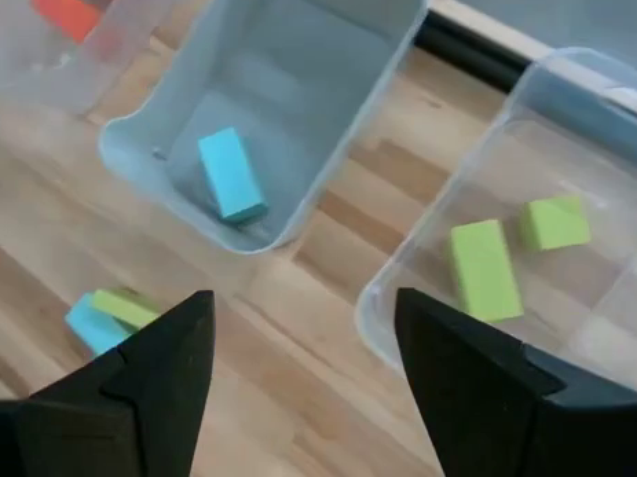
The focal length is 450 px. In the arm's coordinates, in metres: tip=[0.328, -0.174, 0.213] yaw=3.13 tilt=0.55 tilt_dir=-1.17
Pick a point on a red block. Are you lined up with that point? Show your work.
Red block: at (57, 3)
Where the gripper would land: (356, 300)
Gap right in the picture ≈ -0.233 m
Gap up in the picture ≈ 0.238 m
Picture right, in the arm's axes = (cos(yaw), sin(yaw)) = (cos(3.13), sin(3.13)) = (-1.000, 0.012)
Picture up, in the arm's axes = (-sin(yaw), cos(yaw)) = (-0.012, -1.000)
Move = gap right · picture right + gap up · picture up = -0.233 · (-1.000, 0.012) + 0.238 · (-0.012, -1.000) = (0.230, -0.241) m
New position = tip + move = (0.328, -0.174) + (0.230, -0.241) = (0.558, -0.415) m
Distance to move = √(0.230² + (-0.241)²) = 0.333 m
Lined up (within 0.02 m)? 0.333 ≥ 0.02, so no
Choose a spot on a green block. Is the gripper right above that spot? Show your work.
Green block: at (478, 248)
Where the gripper would land: (356, 300)
Gap right in the picture ≈ 0.078 m
Gap up in the picture ≈ 0.032 m
Picture right, in the arm's axes = (cos(yaw), sin(yaw)) = (cos(3.13), sin(3.13)) = (-1.000, 0.012)
Picture up, in the arm's axes = (-sin(yaw), cos(yaw)) = (-0.012, -1.000)
Move = gap right · picture right + gap up · picture up = 0.078 · (-1.000, 0.012) + 0.032 · (-0.012, -1.000) = (-0.078, -0.031) m
New position = tip + move = (0.328, -0.174) + (-0.078, -0.031) = (0.250, -0.205) m
Distance to move = √((-0.078)² + (-0.031)²) = 0.084 m
Lined up (within 0.02 m)? 0.084 ≥ 0.02, so no
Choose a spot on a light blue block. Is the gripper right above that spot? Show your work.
Light blue block: at (234, 183)
Where the gripper would land: (356, 300)
Gap right in the picture ≈ -0.081 m
Gap up in the picture ≈ 0.081 m
Picture right, in the arm's axes = (cos(yaw), sin(yaw)) = (cos(3.13), sin(3.13)) = (-1.000, 0.012)
Picture up, in the arm's axes = (-sin(yaw), cos(yaw)) = (-0.012, -1.000)
Move = gap right · picture right + gap up · picture up = -0.081 · (-1.000, 0.012) + 0.081 · (-0.012, -1.000) = (0.080, -0.082) m
New position = tip + move = (0.328, -0.174) + (0.080, -0.082) = (0.408, -0.256) m
Distance to move = √(0.080² + (-0.082)²) = 0.115 m
Lined up (within 0.02 m)? 0.115 ≥ 0.02, so no
